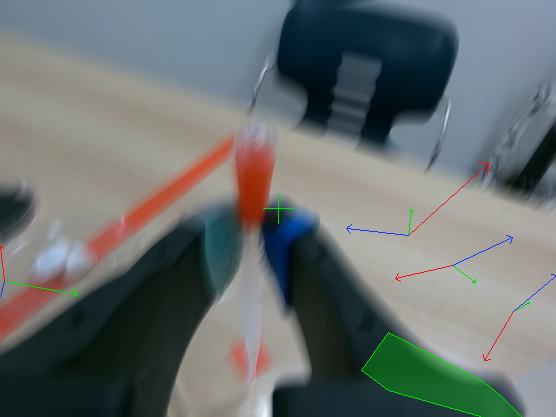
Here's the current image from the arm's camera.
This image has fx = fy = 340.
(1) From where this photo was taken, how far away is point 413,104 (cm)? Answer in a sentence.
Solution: Point 413,104 sits 87.2 centimetres from the camera.
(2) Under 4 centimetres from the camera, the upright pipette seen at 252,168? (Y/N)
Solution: N.
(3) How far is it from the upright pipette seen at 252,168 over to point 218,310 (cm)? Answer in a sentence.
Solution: The estimated distance from point 218,310 to the upright pipette seen at 252,168 is 16.3 centimetres.
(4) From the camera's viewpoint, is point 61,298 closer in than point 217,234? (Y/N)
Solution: N.
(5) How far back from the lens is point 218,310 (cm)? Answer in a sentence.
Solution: The distance from the camera to point 218,310 comes out to 22.4 centimetres.
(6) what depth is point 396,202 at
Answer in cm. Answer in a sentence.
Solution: The camera is separated from point 396,202 by 33.9 centimetres.
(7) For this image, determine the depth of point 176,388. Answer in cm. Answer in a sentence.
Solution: The camera sees point 176,388 at a depth of 18.4 centimetres.
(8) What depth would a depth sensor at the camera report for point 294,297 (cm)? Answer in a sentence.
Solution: Looking through the camera, point 294,297 is about 9.5 centimetres away.
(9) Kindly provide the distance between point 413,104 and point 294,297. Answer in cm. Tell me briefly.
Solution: Straight-line distance, point 413,104 to point 294,297: 89.3 centimetres.
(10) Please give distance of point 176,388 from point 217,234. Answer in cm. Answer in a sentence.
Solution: The distance from point 176,388 to point 217,234 is 13.3 centimetres.
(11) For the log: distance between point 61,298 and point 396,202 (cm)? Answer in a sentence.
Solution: Point 396,202 lies at a distance from point 61,298 of about 29.1 centimetres.
